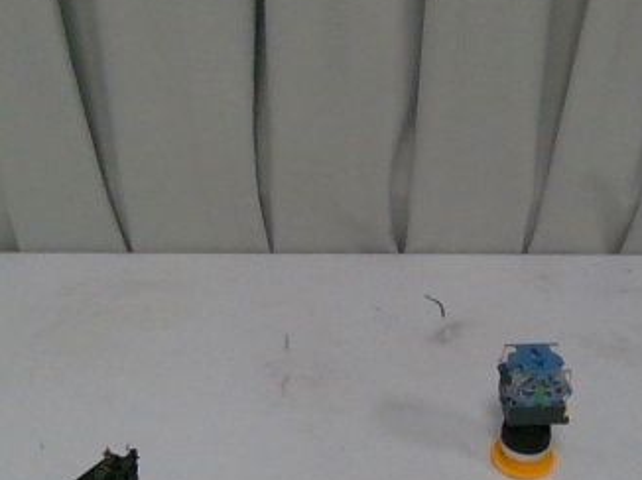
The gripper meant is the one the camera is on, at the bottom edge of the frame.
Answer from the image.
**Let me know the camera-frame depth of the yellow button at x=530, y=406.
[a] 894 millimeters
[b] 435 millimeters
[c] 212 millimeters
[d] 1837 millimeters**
[b] 435 millimeters

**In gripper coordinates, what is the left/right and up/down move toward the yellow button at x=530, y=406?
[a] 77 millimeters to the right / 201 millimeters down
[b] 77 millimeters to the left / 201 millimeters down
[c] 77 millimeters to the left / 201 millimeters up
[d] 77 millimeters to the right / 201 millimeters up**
[a] 77 millimeters to the right / 201 millimeters down

